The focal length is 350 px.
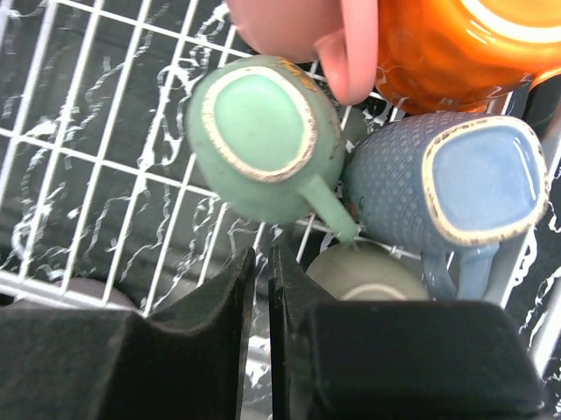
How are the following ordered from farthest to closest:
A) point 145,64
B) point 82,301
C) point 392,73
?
point 145,64, point 82,301, point 392,73

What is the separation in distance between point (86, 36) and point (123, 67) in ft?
0.112

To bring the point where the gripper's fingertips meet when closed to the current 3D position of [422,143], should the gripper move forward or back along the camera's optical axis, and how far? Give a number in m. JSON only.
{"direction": "back", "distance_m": 0.029}

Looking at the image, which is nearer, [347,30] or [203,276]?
[347,30]

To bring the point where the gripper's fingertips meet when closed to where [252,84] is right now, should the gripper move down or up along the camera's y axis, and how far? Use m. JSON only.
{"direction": "up", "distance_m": 0.069}

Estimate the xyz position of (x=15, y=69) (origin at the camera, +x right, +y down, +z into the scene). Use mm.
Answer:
(-191, -103, 245)

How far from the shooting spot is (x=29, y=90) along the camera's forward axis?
0.804 ft

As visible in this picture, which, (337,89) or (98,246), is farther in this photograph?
(98,246)

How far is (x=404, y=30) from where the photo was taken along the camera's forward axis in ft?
0.457

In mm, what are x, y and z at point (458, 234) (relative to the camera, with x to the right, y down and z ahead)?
(61, 7, 117)

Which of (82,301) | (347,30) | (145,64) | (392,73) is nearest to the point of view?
(347,30)

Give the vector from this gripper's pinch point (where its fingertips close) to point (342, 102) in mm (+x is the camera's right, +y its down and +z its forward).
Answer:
(39, -72, 24)

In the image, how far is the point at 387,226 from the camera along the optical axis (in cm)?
14.6

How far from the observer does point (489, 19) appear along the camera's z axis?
0.116 m

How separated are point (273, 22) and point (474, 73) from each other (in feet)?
0.307

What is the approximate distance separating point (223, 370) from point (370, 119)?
0.207 metres

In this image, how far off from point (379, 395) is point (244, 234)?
0.225 m

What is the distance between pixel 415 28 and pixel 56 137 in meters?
0.245

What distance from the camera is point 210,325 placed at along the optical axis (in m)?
0.067

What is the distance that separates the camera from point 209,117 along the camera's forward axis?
0.465ft

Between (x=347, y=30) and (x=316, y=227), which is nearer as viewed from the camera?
(x=347, y=30)

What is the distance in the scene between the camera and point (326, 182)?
0.533ft

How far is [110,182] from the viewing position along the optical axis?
250mm

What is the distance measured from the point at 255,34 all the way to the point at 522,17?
0.122 meters

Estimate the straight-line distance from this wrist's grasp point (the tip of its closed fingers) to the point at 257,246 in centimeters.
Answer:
10.4

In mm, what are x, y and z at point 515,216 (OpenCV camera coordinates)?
(80, 1, 116)

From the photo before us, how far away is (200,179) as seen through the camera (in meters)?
0.250
